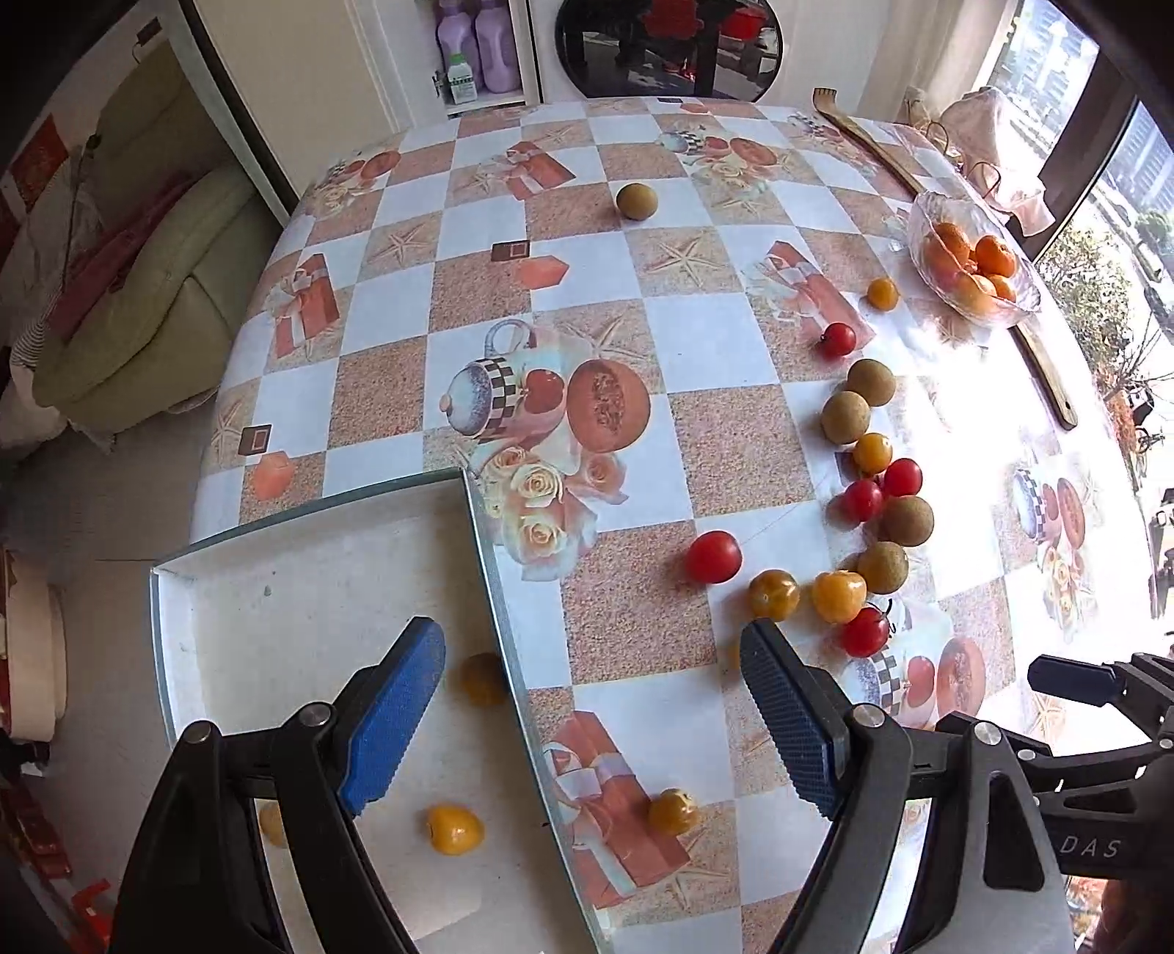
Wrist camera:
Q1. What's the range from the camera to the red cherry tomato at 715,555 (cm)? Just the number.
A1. 18.0

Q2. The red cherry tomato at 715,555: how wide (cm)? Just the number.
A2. 2.4

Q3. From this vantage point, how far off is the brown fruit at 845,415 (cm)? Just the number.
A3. 19.3

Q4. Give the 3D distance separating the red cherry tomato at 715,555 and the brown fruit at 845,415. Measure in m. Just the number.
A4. 0.097

